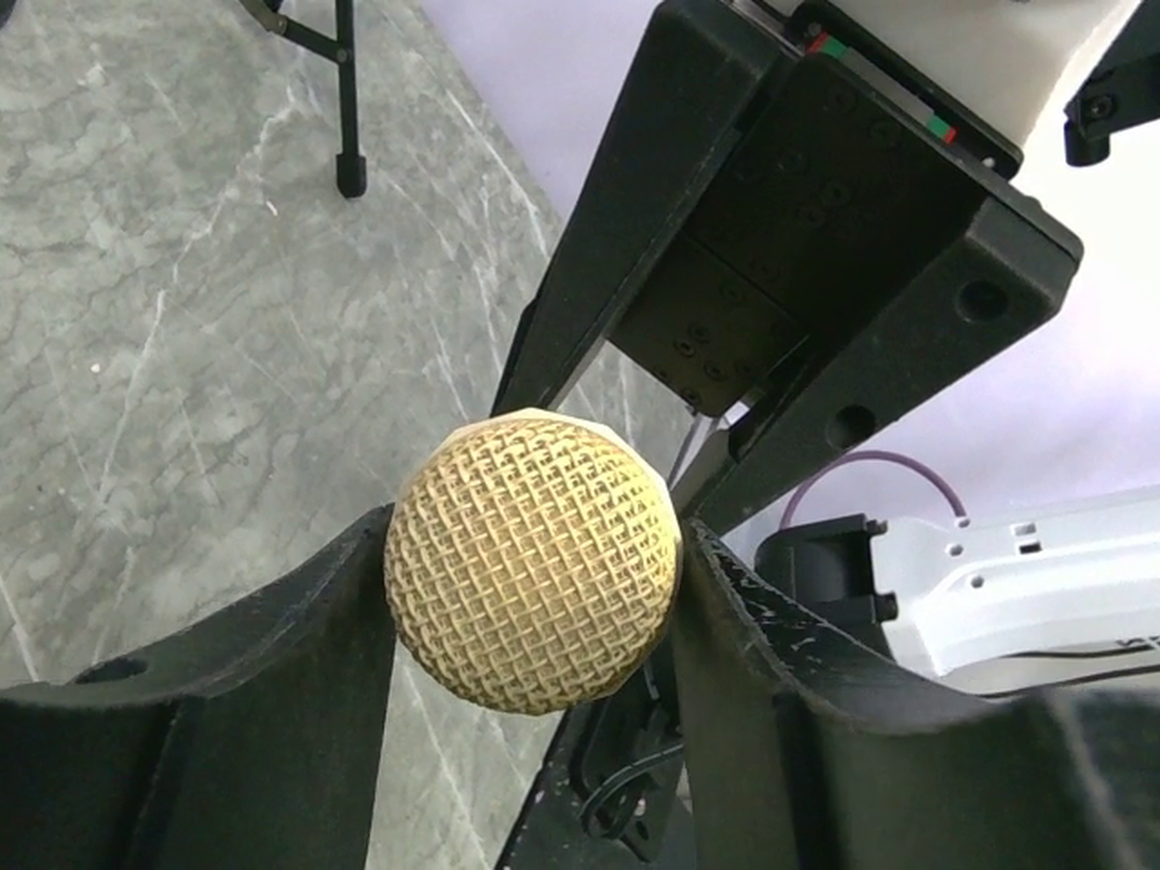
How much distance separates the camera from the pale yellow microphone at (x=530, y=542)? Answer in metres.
0.101 metres.
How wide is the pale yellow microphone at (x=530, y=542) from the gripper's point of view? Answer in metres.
0.039 metres.
